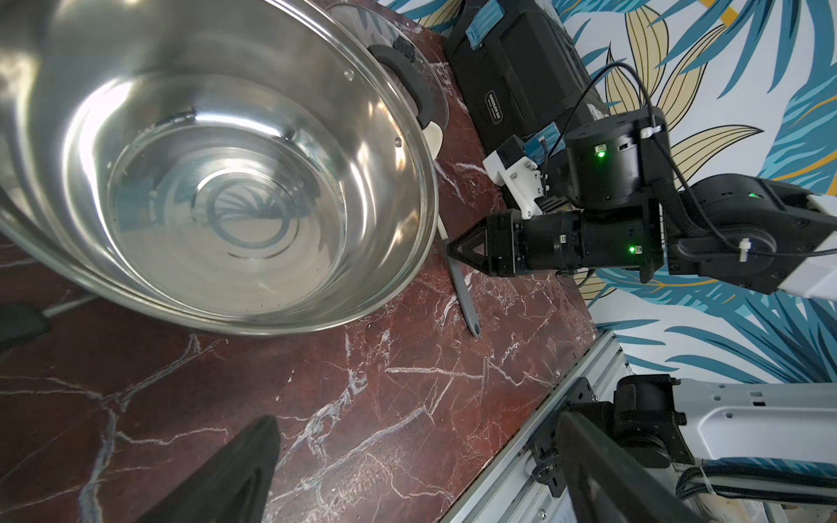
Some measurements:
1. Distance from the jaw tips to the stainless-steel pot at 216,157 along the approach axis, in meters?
Looks like 0.216 meters.
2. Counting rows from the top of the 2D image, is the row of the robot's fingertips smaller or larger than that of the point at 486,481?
The row number is smaller for the robot's fingertips.
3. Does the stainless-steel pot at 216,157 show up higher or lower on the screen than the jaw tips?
In the camera image, the stainless-steel pot at 216,157 appears higher than the jaw tips.
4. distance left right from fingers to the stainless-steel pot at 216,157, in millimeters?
I'd say 184 millimeters to the left.
